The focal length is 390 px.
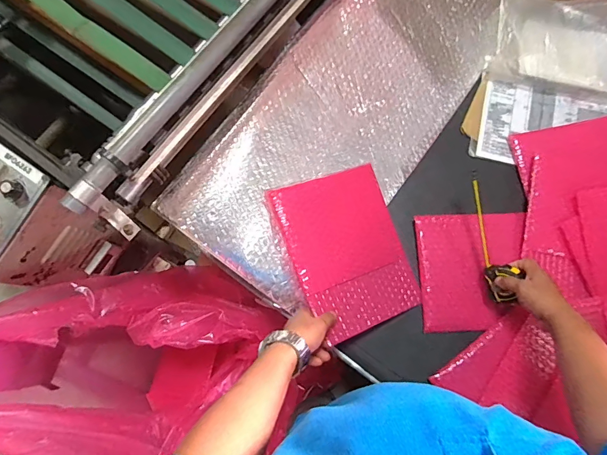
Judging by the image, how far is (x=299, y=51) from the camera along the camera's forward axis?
669 mm

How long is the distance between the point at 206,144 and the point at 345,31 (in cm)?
32.6

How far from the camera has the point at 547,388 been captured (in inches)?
24.07

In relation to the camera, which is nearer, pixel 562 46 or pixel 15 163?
pixel 15 163

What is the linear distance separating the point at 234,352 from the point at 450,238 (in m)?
0.57

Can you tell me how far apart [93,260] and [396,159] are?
63.2 cm

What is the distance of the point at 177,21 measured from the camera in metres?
0.56

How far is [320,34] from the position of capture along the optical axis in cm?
68.1

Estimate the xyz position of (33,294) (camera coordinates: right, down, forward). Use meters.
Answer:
(-0.473, 0.117, 0.678)

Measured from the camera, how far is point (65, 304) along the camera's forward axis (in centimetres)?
64.0

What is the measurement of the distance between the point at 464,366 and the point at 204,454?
0.45 meters

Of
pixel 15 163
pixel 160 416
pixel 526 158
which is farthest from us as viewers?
pixel 160 416

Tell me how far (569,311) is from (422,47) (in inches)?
20.60

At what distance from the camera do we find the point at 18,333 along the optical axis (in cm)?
59.0

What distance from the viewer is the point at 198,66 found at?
0.49 meters

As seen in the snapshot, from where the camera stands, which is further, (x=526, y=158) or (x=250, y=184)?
(x=526, y=158)

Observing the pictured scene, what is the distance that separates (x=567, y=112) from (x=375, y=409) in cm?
71.5

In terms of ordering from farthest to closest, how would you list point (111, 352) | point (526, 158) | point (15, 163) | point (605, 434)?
1. point (111, 352)
2. point (526, 158)
3. point (15, 163)
4. point (605, 434)

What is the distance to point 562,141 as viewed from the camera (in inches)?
27.45

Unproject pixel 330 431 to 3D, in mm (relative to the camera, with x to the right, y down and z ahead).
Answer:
(23, 175, 331)

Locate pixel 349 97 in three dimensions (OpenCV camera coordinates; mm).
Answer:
(83, -236, 697)

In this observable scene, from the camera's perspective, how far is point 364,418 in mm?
337

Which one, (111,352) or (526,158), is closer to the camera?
(526,158)
